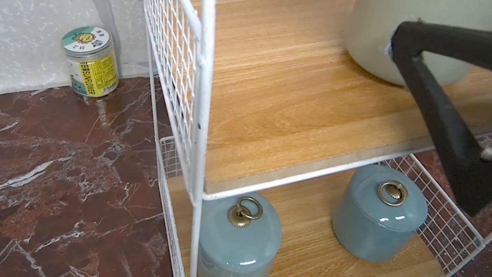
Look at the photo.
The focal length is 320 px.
width (the tin can at [88, 41]) (inches): 2.9
